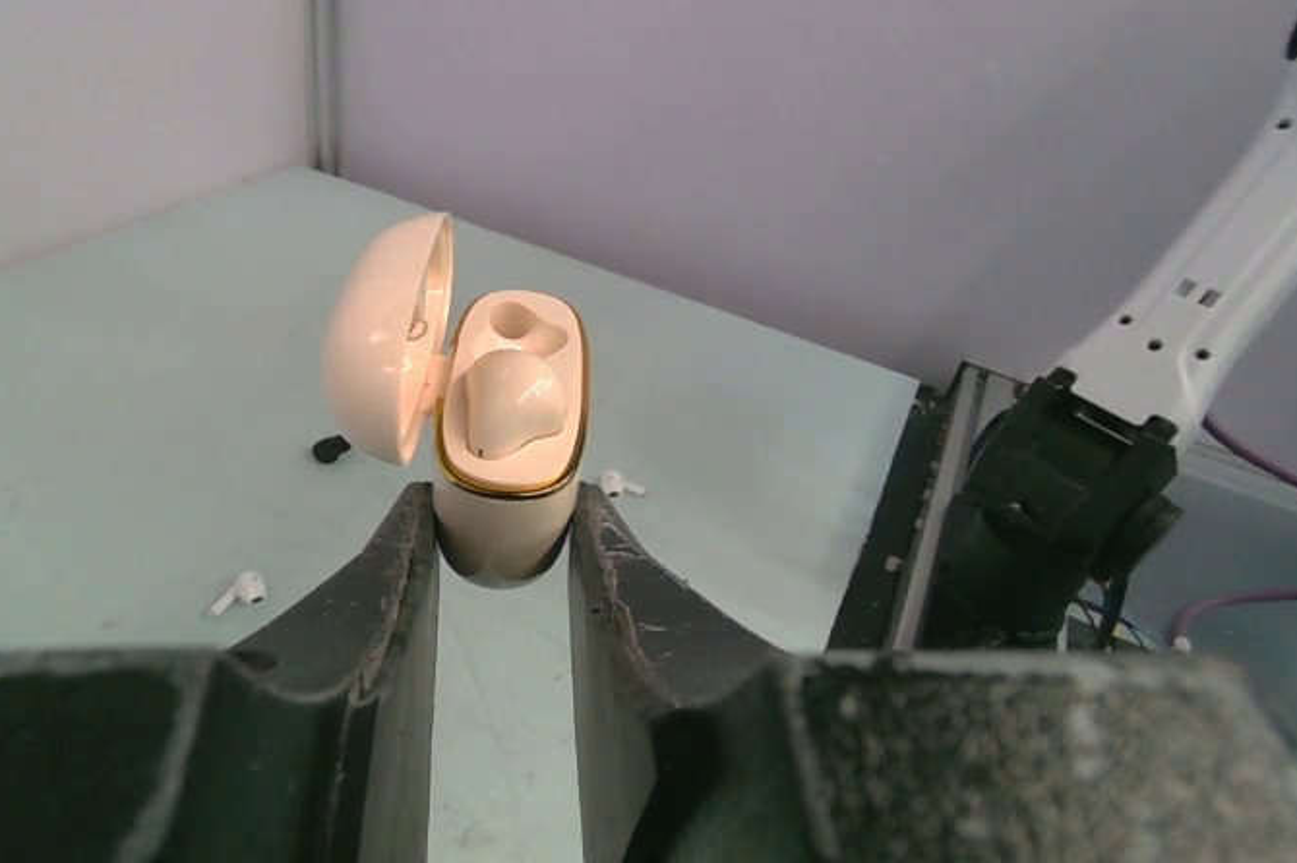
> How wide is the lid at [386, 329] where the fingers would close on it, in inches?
roughly 0.7 in
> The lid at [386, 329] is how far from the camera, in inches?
roughly 4.5 in
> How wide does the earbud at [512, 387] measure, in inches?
roughly 0.5 in
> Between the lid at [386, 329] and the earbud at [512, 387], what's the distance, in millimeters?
roughly 19 mm
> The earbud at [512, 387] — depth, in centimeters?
roughly 11.7 cm
